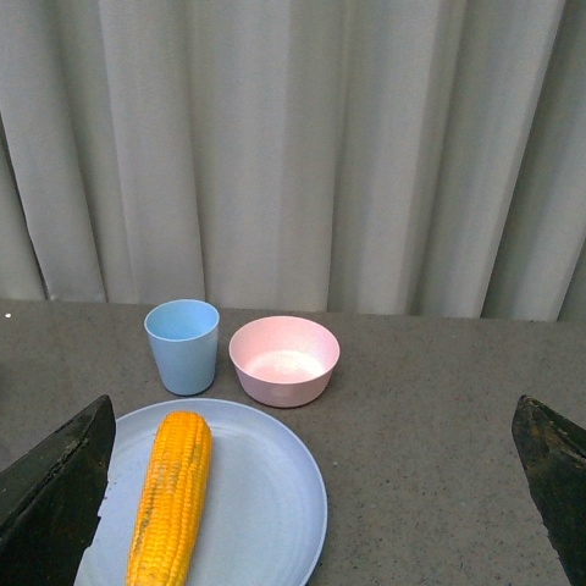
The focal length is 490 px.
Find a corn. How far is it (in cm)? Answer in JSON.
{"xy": [169, 493], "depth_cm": 36.4}
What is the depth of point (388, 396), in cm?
53.1
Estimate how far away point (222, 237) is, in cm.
64.4
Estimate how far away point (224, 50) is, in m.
0.524
